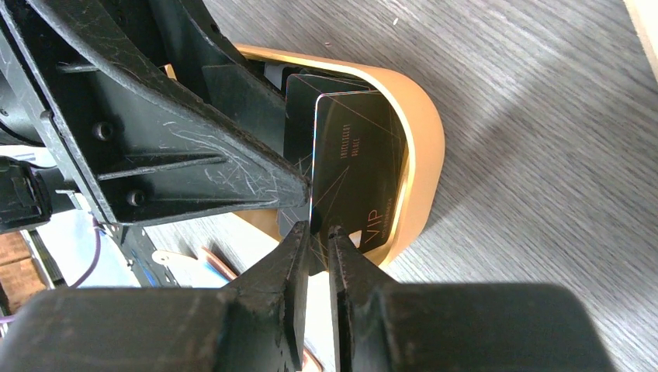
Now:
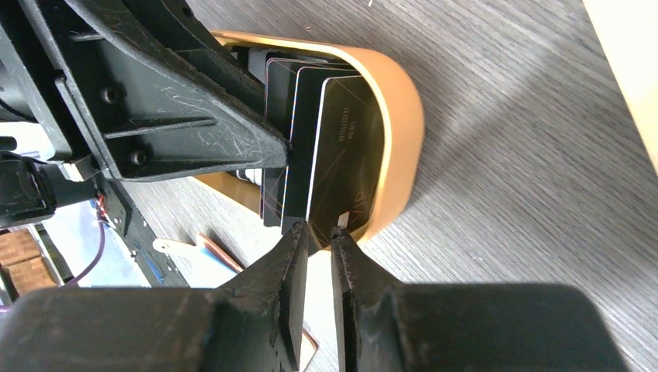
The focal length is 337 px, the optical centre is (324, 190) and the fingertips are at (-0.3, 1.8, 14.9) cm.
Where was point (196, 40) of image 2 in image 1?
[224, 56]
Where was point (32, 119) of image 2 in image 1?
[36, 143]
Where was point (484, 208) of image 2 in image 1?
[510, 237]
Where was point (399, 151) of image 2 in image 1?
[422, 176]
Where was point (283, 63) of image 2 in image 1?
[304, 78]
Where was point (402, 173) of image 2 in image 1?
[423, 197]
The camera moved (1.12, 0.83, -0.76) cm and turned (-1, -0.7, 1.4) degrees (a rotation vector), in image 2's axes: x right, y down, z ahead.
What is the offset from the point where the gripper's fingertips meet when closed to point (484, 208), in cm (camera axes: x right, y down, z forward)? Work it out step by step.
Same point in image 1: (510, 237)
Lens distortion: small
Corrected for the turn = (510, 237) rotated by (1, 0.7, -1.4) degrees = (516, 227)
Shift in x = 516 - 484 = 32 px
Pixels from centre = 516 - 324 = 192 px
Depth = (focal length * move right - pixels from centre * move ahead) / shift = (337 * 1.12 - 192 * (-0.76)) / 32 = (377.44 - (-145.92)) / 32 = 523.36 / 32 = 16.4 cm
Right of the camera = (x - centre x) * depth / focal length = (484 - 324) * 16.4 / 337 = 7.8 cm
Down from the camera = (y - centre y) * depth / focal length = (208 - 190) * 16.4 / 337 = 0.9 cm
From the fingertips = (right, down, depth) - fingertips = (7.8, 0.9, 16.4) - (-0.3, 1.8, 14.9) = (8.1, -0.9, 1.5) cm
Would closing now pinch that exact spot? no
